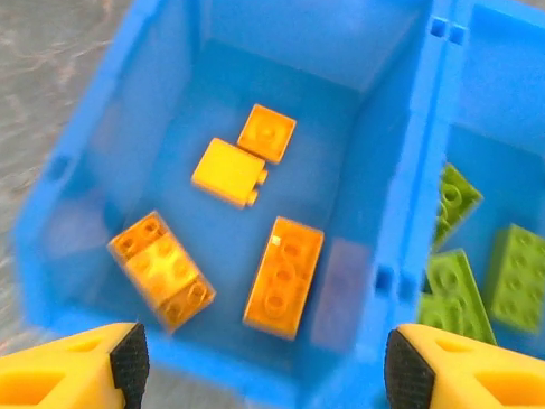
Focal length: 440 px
Going sideways from the right border of the picture to the green brick seen at [524, 256], would the path cross the orange lego seen at [280, 291]'s horizontal position?
[1] no [2] yes
-> [1]
Would the part of the blue bin seen at [402, 68] be in the half of this photo touching the neighbouring image if the neighbour went on the right?
[1] no [2] yes
-> [2]
In a photo editor, should I drag the orange lego seen at [280, 291] left or right to bring it horizontally closer to the green brick seen at [524, 256]?
[1] right [2] left
-> [1]
Sweeping sideways from the photo's centre, which direction gets you to the edge without ever passing the blue bin seen at [402, 68], right or left?
[1] right [2] left
-> [2]
